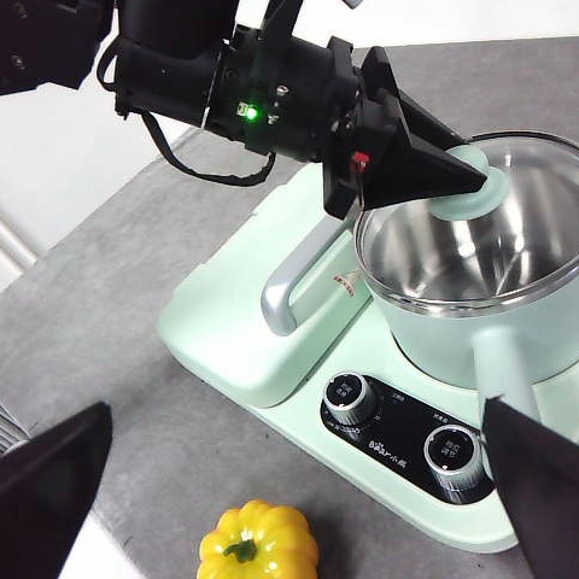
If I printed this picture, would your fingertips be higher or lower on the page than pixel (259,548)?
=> higher
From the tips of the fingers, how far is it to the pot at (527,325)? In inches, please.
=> 9.1
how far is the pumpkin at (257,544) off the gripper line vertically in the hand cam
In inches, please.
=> down by 8.4
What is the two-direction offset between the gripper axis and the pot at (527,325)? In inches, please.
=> right by 5.2, down by 2.4
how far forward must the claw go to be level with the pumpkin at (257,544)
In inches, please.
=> 6.6
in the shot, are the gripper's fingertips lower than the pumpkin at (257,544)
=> no
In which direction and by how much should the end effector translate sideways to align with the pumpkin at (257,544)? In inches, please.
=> left by 1.0
